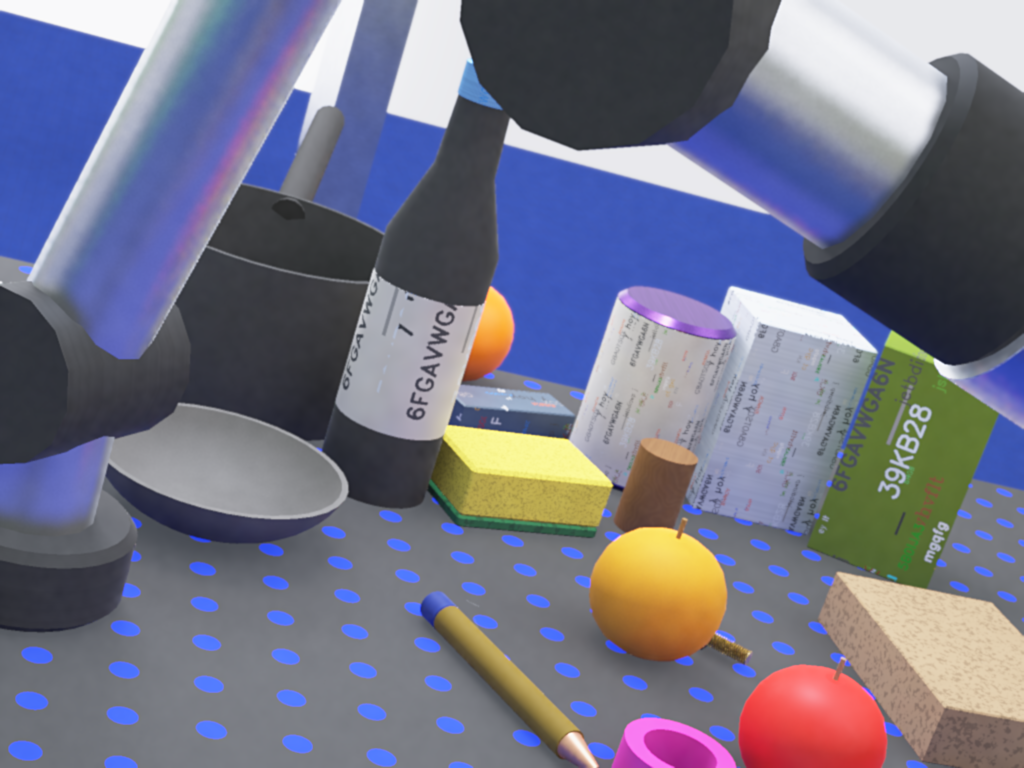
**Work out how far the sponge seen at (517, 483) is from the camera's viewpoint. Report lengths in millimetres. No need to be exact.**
931 millimetres

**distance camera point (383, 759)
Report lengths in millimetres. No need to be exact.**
688 millimetres

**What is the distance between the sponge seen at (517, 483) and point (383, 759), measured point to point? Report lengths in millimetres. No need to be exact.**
266 millimetres

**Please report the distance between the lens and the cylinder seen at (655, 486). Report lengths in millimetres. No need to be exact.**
980 millimetres

